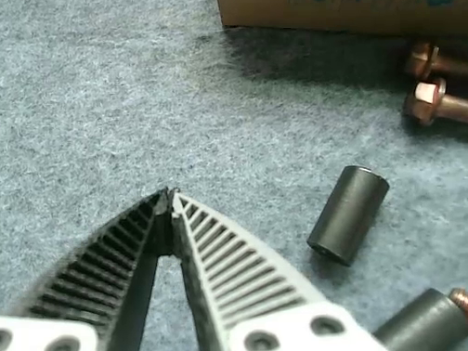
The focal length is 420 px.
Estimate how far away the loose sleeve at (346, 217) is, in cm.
15.4
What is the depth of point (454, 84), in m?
0.174
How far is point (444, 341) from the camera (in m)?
0.131
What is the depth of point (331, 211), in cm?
15.4
